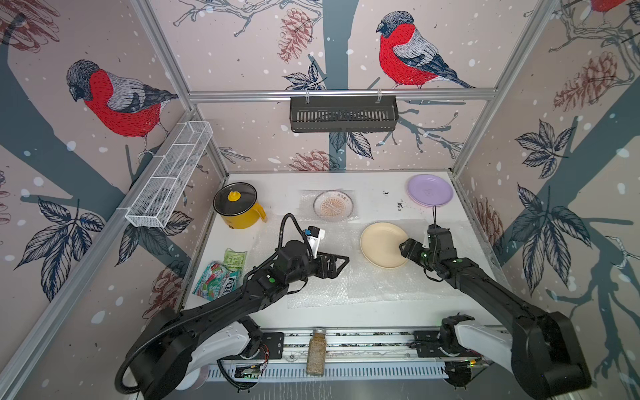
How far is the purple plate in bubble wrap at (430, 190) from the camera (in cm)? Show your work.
True size: about 20.8 cm
Opposite edges: (406, 190), (453, 190)
Size in pixels = 453 - 406 = 47 px
Focal length: about 240 px
Distance = focal length * true size / size in pixels = 240 * 20.8 / 47 = 106.2 cm
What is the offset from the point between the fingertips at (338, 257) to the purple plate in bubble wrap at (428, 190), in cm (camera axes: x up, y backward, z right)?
21.7, -35.8, 43.7
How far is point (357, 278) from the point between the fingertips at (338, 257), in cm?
15.5
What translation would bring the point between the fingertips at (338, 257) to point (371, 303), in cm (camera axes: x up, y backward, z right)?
-16.9, -4.9, 11.4
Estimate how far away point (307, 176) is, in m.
1.25
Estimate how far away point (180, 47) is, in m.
0.82
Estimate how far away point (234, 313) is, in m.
0.51
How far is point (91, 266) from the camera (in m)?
0.54
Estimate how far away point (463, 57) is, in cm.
86.9
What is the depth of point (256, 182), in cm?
120.2
